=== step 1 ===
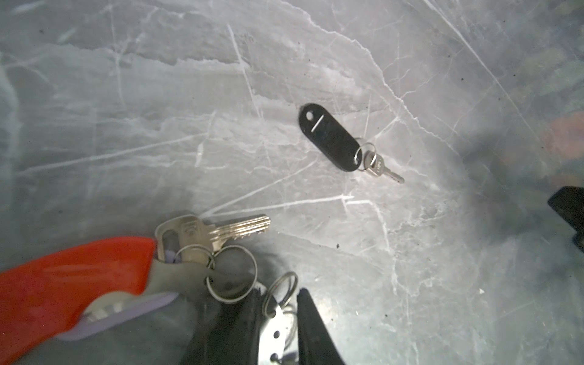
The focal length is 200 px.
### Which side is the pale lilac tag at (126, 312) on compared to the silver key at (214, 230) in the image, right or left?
left

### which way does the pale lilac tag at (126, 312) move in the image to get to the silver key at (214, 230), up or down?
up

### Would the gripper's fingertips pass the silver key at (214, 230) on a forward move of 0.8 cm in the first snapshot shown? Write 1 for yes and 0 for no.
0

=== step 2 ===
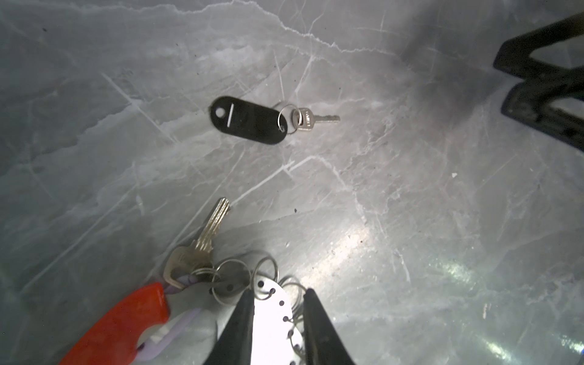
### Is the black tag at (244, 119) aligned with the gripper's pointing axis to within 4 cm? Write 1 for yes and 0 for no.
0

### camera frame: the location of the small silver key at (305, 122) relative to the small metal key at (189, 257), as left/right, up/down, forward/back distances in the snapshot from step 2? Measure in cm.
right 7.0 cm, up 7.9 cm and forward 1.9 cm

